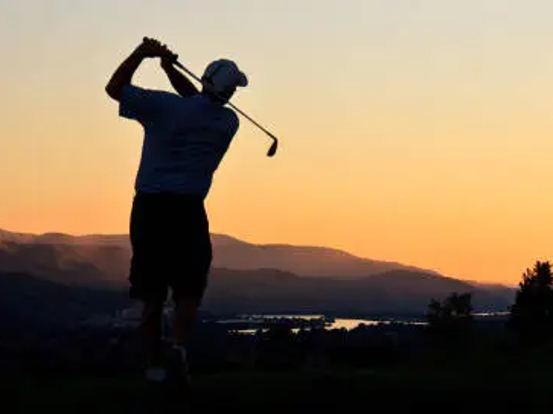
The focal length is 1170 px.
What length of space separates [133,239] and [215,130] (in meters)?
1.33

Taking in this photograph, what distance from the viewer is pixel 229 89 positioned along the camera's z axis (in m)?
11.6

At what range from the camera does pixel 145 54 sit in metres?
11.6

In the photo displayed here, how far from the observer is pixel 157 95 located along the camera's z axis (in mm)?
11194

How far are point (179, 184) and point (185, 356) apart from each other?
1.65 m

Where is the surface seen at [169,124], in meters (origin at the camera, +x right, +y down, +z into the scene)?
(-1.01, -0.79, 11.19)

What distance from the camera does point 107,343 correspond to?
37.7 m

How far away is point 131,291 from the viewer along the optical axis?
11.2m

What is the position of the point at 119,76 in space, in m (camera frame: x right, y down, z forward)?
(-1.50, -1.25, 11.29)

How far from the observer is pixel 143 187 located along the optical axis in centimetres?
1117

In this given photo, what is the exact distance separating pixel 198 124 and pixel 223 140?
42cm

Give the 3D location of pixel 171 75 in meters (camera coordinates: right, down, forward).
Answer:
(-1.09, -1.37, 12.26)

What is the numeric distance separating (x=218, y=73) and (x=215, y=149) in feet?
2.45

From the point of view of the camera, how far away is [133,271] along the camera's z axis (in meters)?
11.3

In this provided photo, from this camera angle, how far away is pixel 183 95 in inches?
487

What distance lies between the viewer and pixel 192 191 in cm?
1125

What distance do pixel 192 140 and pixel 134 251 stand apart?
3.95ft

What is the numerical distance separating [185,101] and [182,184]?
819mm
